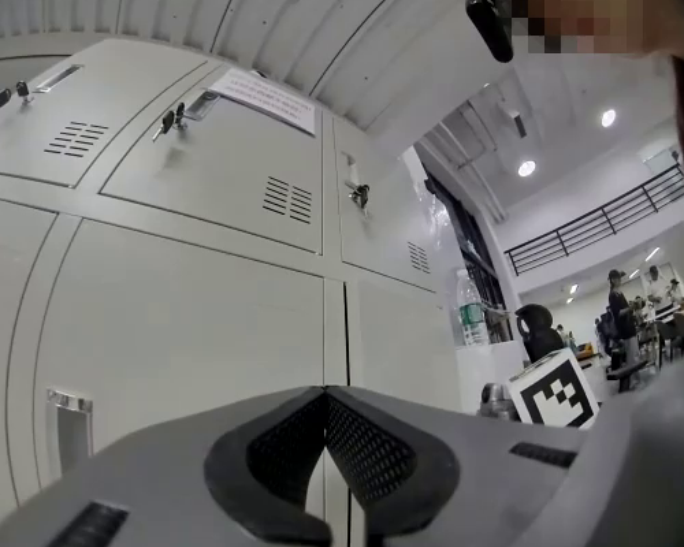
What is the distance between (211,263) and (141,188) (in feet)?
0.379

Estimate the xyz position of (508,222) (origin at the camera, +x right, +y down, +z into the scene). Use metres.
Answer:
(4.656, -1.447, 4.910)

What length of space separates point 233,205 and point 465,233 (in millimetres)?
5147

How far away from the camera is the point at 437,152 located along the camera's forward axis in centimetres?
386.0

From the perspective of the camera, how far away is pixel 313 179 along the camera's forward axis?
0.312 meters

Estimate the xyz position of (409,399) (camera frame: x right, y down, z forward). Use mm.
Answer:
(99, 180, 261)

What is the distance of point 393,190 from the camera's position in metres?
0.480

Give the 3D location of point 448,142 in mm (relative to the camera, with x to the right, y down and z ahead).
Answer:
(2240, -2719, 3696)

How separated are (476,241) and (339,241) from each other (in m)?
5.163

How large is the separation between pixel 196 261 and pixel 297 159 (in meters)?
0.237

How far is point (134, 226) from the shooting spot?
0.443 feet

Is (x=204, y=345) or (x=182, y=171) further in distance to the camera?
(x=182, y=171)

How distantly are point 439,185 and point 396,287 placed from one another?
498.4cm

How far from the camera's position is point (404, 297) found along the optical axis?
1.111 feet

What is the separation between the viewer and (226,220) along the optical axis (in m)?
0.198

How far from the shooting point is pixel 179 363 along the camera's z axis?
0.127m

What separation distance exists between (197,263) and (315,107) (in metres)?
0.487

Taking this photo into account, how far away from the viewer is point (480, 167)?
4128 millimetres

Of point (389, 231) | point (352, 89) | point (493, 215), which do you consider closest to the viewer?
point (389, 231)

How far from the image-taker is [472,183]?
4544mm

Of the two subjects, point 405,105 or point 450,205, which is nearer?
point 405,105

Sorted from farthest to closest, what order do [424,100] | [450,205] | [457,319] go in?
[450,205], [424,100], [457,319]

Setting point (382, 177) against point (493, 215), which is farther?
point (493, 215)
